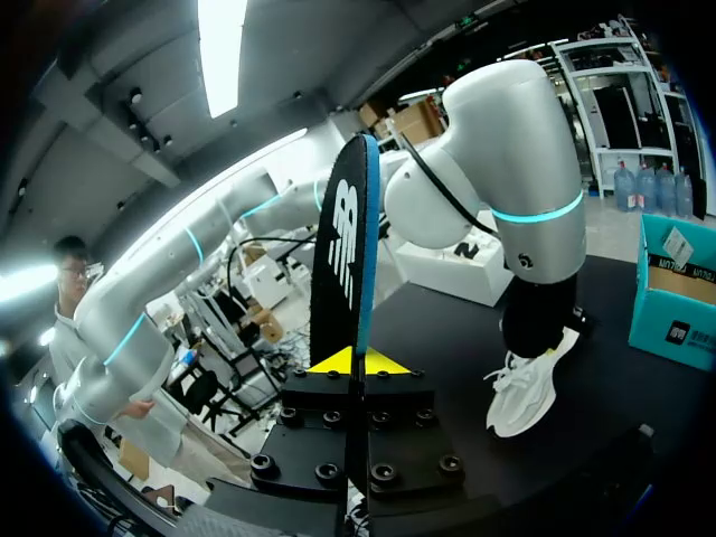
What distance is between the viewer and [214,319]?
1.734m

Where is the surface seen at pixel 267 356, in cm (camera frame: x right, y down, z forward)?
(-90.5, 93.3, 211.9)

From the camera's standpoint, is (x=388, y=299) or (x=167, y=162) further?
(x=167, y=162)

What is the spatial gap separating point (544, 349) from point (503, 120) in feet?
0.755

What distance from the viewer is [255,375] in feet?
5.331

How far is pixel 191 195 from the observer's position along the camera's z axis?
362.7cm

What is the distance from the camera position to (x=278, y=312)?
11.561 feet

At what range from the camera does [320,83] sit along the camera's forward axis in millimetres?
3868

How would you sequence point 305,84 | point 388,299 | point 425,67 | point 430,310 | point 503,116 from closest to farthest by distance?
point 503,116
point 430,310
point 388,299
point 425,67
point 305,84

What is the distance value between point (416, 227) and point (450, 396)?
0.398 meters

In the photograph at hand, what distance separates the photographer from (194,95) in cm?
199.7

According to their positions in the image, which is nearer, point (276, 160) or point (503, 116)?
point (503, 116)

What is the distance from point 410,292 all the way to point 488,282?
0.347 m

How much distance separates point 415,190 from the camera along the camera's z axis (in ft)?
0.676

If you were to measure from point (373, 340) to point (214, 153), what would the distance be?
4.813 metres

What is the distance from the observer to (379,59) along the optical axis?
113.92 inches

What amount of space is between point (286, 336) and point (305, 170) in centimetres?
332.1

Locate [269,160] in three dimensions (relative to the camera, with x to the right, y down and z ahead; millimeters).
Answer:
(-1783, -2044, 4179)

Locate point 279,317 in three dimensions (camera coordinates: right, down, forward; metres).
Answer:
(-1.199, 0.819, 3.378)

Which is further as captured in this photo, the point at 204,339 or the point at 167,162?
the point at 167,162

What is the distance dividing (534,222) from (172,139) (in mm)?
4424

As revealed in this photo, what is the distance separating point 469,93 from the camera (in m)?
0.120

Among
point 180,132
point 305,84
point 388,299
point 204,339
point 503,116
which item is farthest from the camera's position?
point 305,84
